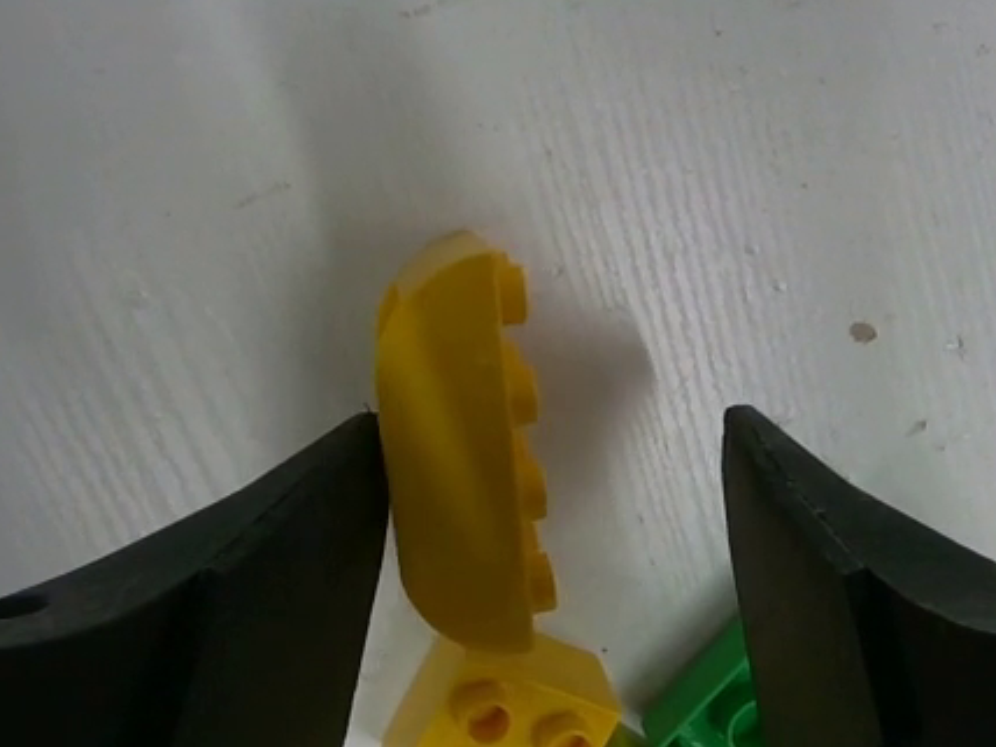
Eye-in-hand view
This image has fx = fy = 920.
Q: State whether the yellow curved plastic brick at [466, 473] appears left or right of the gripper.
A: Left
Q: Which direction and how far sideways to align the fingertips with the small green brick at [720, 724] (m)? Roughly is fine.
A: Right: 0.03 metres
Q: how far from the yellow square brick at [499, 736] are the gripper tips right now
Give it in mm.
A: 54 millimetres
